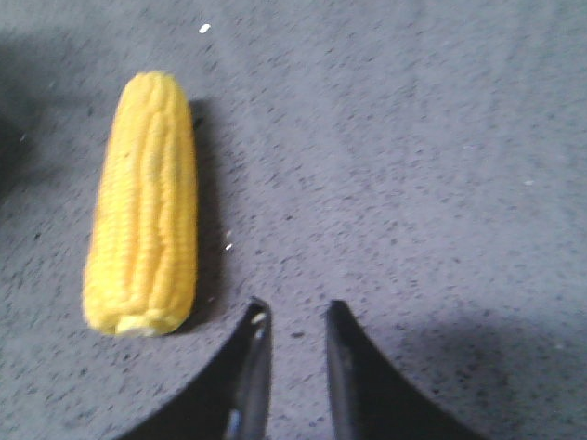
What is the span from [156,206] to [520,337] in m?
0.18

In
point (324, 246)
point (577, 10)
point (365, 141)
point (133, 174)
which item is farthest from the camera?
point (577, 10)

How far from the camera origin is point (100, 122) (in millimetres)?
307

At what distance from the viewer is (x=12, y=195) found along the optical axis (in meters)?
0.28

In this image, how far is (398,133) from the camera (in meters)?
0.27

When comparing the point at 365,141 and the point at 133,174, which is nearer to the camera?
the point at 133,174

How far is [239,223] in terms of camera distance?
10.06 inches

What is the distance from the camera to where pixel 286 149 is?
277 millimetres

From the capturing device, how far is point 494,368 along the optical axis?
203mm

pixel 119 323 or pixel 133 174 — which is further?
pixel 133 174

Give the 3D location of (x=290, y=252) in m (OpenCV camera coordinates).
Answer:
(-0.002, 0.018, 0.243)

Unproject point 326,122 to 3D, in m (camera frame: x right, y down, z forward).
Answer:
(0.021, -0.061, 0.284)

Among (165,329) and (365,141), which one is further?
(365,141)

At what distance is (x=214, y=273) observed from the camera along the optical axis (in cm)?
24.2

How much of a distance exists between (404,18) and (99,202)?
0.24 metres

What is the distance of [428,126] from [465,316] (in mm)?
116

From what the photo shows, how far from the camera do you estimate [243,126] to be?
29.0 centimetres

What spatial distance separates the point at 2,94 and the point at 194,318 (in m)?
0.24

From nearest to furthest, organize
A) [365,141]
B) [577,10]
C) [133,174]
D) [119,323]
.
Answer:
1. [119,323]
2. [133,174]
3. [365,141]
4. [577,10]

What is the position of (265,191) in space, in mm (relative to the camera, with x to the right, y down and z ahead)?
(-16, -17, 264)

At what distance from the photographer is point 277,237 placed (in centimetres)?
24.8

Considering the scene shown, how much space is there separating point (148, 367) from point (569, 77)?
0.29 m

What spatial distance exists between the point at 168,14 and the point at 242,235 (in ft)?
0.70
